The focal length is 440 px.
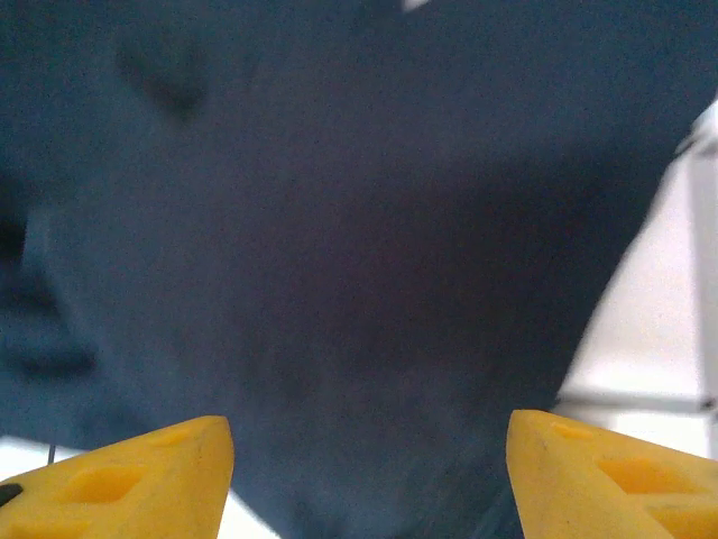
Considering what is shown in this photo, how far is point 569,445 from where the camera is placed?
0.07 m

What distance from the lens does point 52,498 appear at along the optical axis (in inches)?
2.42

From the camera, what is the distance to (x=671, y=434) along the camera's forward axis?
6.15 inches

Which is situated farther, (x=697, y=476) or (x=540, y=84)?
(x=540, y=84)

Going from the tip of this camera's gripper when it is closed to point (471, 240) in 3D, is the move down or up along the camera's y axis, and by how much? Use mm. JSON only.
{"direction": "up", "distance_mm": 49}

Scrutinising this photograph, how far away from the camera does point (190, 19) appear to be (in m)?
0.25

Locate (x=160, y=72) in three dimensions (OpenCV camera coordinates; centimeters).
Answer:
(-11.2, -11.5, 24.9)

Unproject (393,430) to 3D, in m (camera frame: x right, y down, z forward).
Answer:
(0.014, 0.065, 0.183)

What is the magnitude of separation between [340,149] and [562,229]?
0.346 ft

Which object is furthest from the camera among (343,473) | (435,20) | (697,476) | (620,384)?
(435,20)

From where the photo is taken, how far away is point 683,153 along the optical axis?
17.0 centimetres

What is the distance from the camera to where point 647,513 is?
0.06m

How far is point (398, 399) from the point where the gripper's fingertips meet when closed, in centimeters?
9.4

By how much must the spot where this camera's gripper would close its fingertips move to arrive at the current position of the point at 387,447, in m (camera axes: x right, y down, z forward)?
(0.010, 0.037, 0.089)

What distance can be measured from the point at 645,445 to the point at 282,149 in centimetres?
19.4

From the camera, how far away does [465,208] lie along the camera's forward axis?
19.1cm

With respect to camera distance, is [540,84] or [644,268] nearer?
[644,268]

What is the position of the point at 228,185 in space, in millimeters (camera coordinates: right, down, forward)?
(-66, -45, 226)

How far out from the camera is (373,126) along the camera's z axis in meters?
0.21

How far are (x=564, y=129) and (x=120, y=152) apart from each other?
23.1 centimetres

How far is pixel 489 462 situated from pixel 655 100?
158mm

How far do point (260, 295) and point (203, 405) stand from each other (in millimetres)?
58

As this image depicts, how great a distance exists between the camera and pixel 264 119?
8.91 inches

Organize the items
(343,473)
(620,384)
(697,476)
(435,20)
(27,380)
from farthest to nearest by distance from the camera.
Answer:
(27,380) > (435,20) > (343,473) > (620,384) > (697,476)

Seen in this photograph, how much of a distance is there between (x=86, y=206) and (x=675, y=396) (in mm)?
294

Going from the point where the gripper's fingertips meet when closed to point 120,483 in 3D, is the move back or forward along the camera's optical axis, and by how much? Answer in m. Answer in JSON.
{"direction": "back", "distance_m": 0.022}

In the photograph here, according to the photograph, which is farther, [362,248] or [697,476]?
[362,248]
